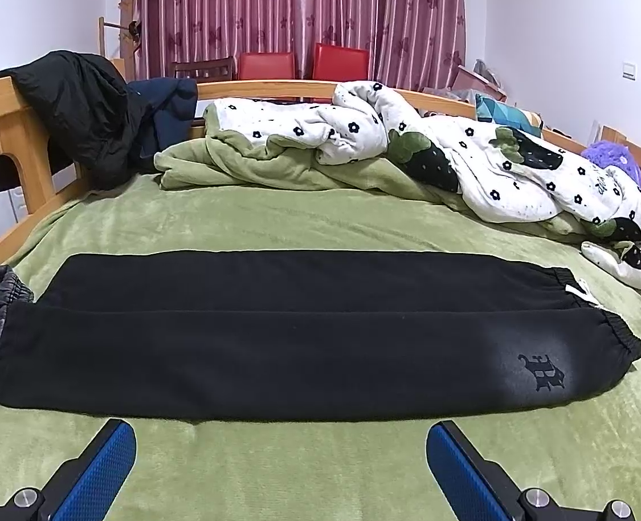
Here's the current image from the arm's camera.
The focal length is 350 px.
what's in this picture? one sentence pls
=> A pair of black pants folded lengthwise lies on a green-covered bed, with two blue-padded gripper fingers at the bottom of the frame.
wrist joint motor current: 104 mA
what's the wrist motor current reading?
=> The wrist motor current reads 104 mA.
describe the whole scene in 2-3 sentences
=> Folded black pants with a small dark emblem near one cuff lie across a bed with a green cover and a wooden frame. A white floral-patterned quilt is bunched along the far side, and dark clothing hangs over the frame at the left. Behind the bed are two red chair backs and pinkish-purple patterned curtains, and blue-padded gripper fingers show at the bottom.
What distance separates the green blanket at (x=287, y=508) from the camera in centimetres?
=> Its depth is about 22.3 cm.
